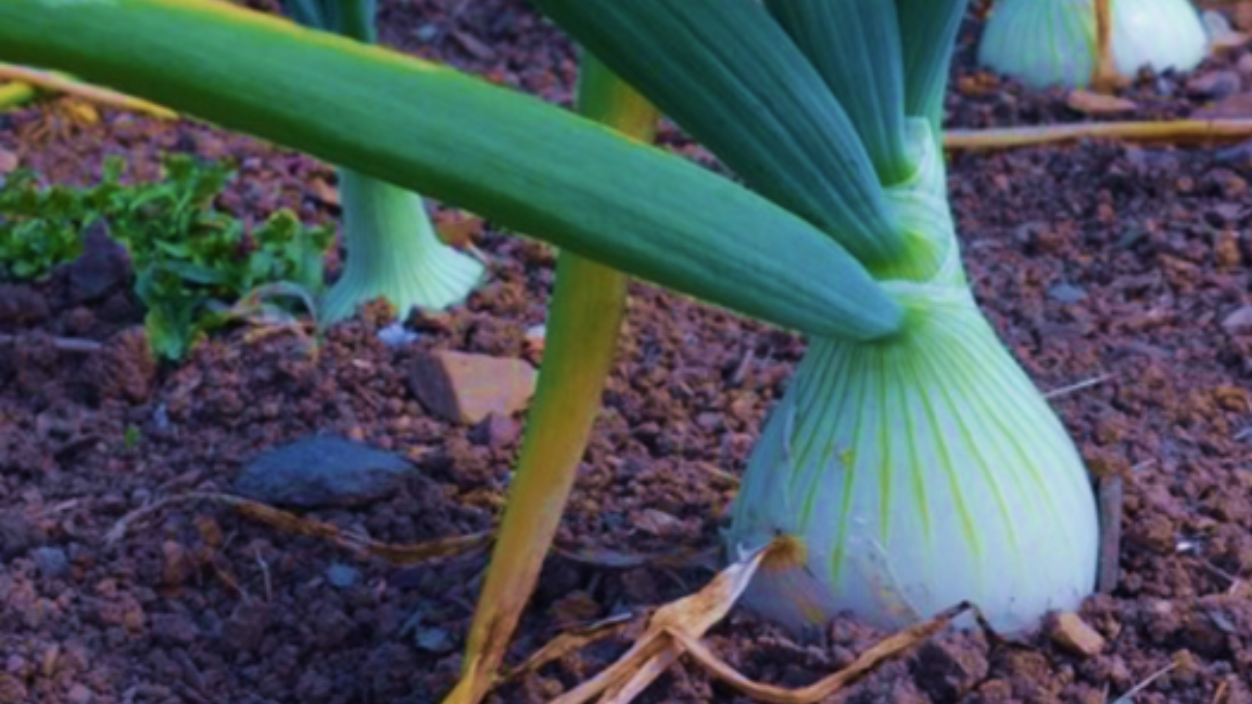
the gray rock at (322,474) depth (from camera)	113.2 cm
max dimension of the gray rock at (322,474)	5.7 cm
